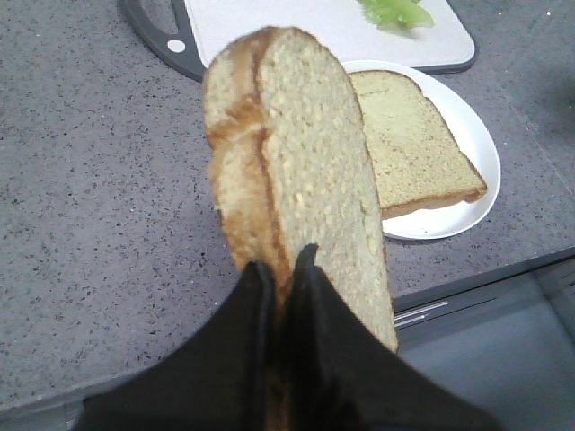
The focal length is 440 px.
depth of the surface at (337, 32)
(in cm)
around 44.6cm
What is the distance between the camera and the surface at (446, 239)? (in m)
around 0.353m
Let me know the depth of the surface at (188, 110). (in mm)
around 363mm
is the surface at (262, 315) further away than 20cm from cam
no
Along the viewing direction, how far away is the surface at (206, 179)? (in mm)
around 336mm
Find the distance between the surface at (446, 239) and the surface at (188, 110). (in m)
around 0.234m
